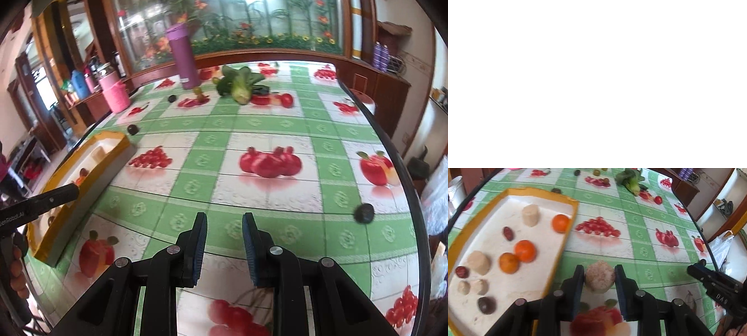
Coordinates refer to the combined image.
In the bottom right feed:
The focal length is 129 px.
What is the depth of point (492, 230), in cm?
19.0
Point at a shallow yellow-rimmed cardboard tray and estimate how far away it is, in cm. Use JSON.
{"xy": [548, 244], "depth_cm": 21.1}
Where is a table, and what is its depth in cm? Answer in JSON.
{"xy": [642, 225], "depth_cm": 32.1}
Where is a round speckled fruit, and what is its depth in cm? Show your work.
Position in the image: (599, 279)
Edges: (589, 288), (610, 264)
Size in pixels = √((610 - 589)² + (288 - 264)²) = 32 px
Real size ≈ 3.0 cm
Distance from the camera = focal length × real size / size in pixels = 129 × 3.0 / 32 = 12.1 cm
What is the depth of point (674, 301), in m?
0.060
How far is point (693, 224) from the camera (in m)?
0.433
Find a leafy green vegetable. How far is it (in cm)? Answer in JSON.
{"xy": [631, 179], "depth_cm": 40.3}
